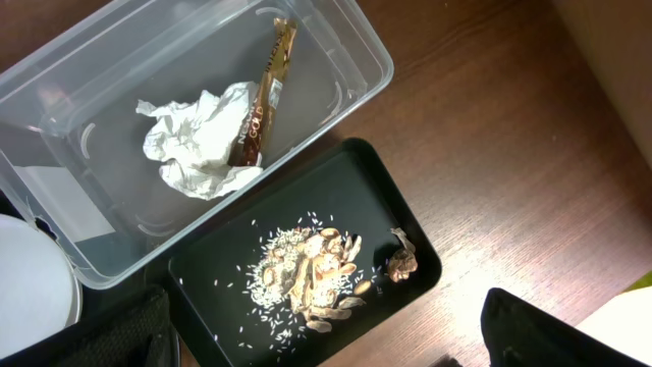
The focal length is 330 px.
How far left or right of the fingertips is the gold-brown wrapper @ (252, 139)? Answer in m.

Left 0.073 m

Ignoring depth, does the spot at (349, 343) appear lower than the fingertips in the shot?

Yes

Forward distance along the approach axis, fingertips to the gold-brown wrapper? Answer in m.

0.249 m

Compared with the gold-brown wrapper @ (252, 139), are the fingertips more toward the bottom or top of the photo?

Bottom

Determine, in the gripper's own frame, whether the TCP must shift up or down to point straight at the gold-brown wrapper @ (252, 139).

Down

